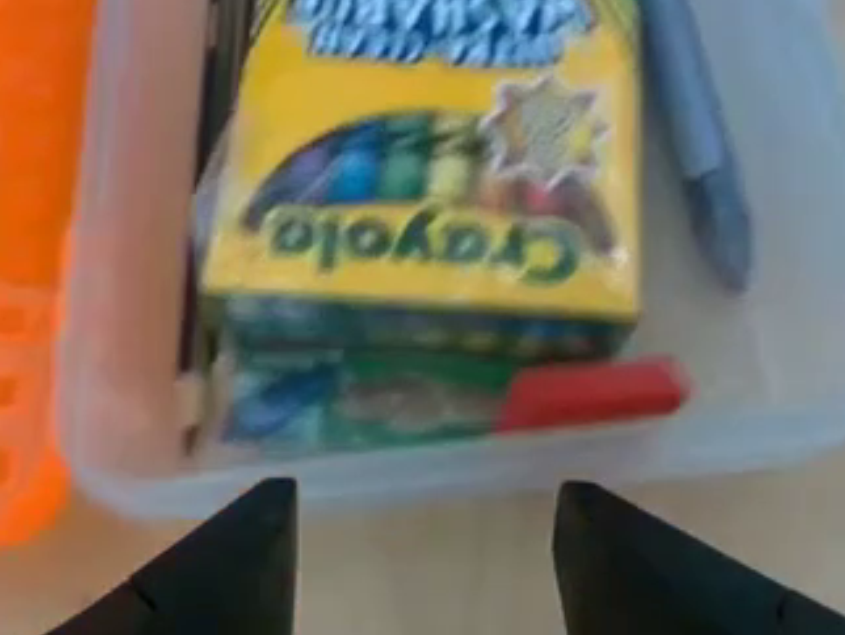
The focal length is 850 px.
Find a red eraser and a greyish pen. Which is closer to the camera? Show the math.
Red eraser: pixel (594, 394), depth ≈ 14.4 cm
Greyish pen: pixel (691, 95), depth ≈ 16.8 cm
Depths: 14.4 < 16.8
Closer to the camera: red eraser
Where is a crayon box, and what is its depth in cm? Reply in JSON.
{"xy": [429, 137], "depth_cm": 14.4}
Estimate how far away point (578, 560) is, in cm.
9.5
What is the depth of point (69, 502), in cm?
16.9
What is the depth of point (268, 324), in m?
0.147
